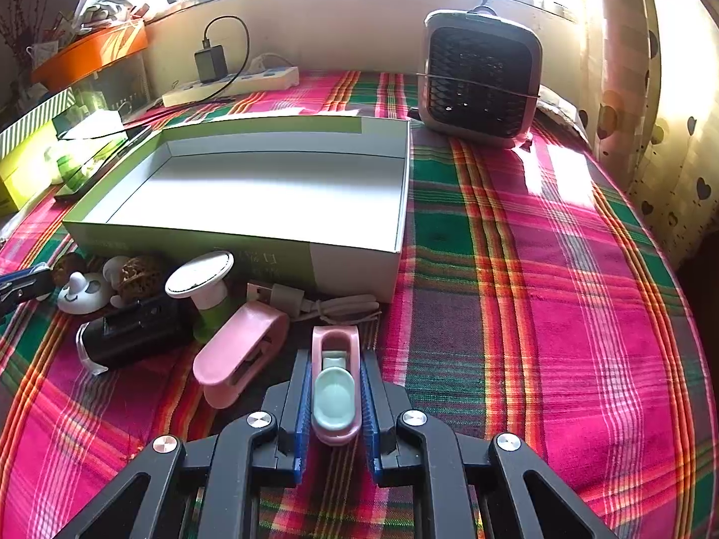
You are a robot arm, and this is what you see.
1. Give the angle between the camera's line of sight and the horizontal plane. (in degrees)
around 48°
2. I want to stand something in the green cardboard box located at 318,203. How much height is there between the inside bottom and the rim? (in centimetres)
around 3cm
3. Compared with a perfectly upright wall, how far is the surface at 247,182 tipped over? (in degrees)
around 88°
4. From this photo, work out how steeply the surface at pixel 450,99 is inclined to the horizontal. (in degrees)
around 87°
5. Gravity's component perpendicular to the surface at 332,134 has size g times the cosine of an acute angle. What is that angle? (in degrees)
around 86°
